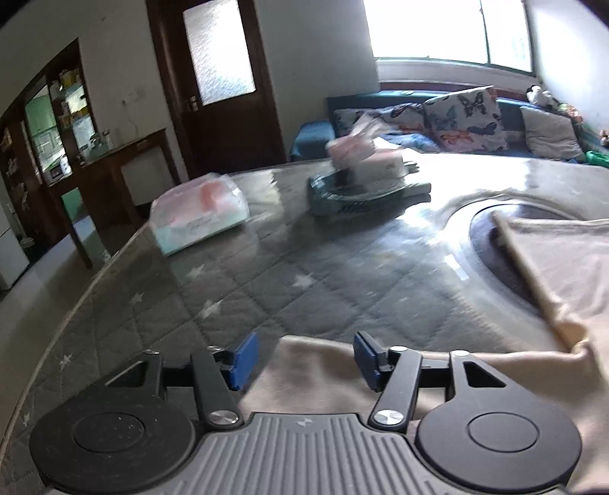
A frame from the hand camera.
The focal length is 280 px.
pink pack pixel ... (365, 179)
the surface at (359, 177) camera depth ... 0.377 metres.
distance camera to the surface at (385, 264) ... 0.256 metres.
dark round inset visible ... Yes.
